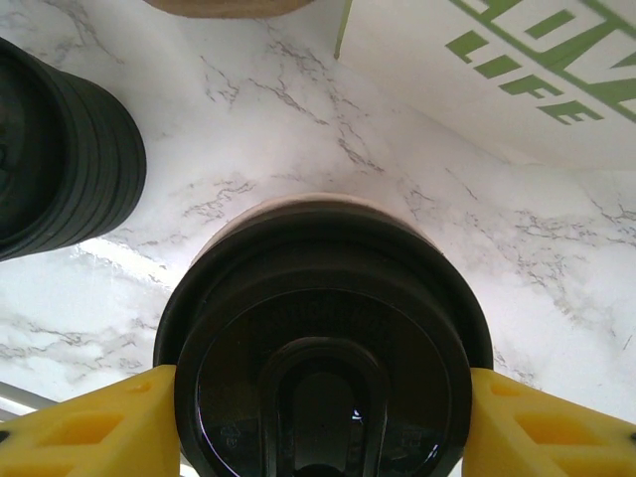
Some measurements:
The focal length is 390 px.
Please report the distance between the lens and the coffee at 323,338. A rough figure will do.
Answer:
Close to 8 centimeters.
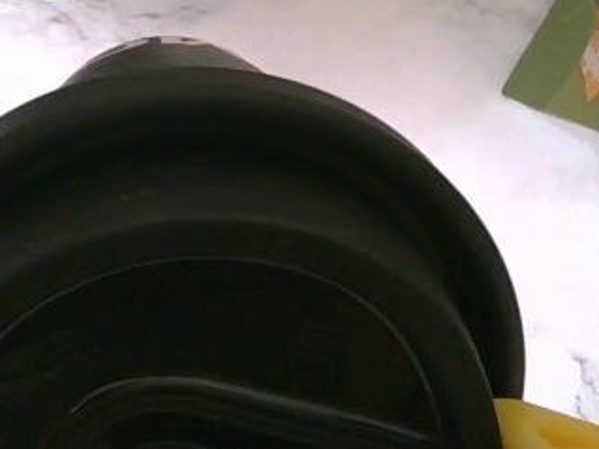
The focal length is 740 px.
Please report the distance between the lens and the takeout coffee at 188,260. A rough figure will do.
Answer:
Close to 8 centimeters.
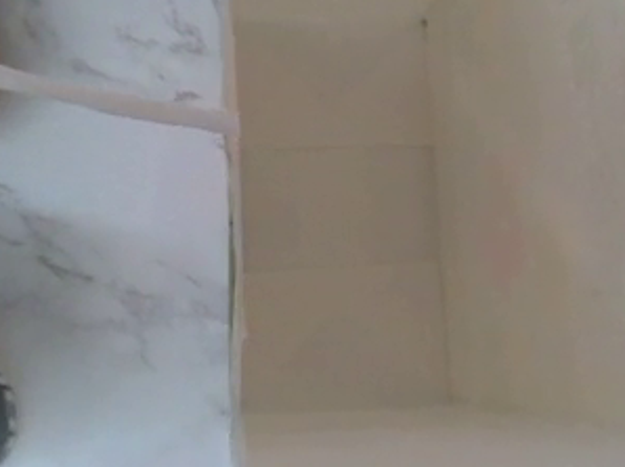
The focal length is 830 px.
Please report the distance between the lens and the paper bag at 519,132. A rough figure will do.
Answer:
Close to 31 centimeters.
